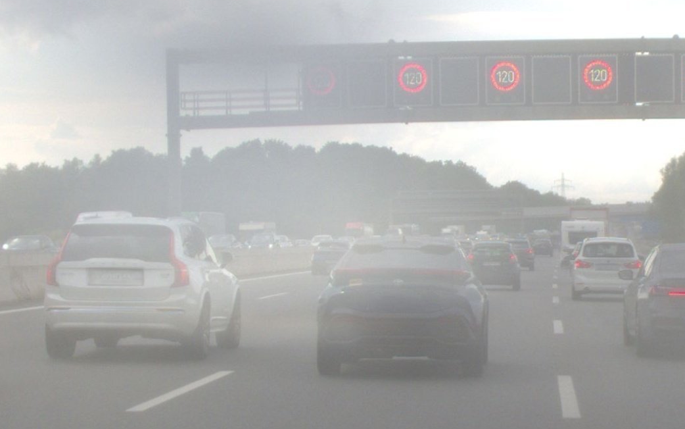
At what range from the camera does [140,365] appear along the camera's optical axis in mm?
25545

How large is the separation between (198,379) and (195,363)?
809 mm

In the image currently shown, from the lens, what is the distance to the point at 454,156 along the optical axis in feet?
74.9

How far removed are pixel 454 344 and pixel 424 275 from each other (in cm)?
76

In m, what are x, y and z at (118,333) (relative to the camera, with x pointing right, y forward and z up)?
(-2.53, 25.51, -1.34)

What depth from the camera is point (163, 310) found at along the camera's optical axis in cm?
2557

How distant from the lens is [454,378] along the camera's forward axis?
22.8m

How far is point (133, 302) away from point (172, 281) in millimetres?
502

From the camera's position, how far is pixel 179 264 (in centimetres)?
2570

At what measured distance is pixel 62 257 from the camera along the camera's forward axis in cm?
2569

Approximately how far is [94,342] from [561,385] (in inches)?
217

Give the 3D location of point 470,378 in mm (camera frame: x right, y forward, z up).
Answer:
(1293, 22787, -1652)

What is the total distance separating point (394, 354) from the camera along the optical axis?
22839 millimetres

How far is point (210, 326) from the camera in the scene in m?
26.5

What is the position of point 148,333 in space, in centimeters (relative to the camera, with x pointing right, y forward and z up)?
(-218, 2550, -133)

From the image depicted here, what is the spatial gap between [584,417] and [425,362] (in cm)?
348

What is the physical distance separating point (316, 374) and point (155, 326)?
3.33 m

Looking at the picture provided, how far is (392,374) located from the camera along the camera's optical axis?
22.8 metres
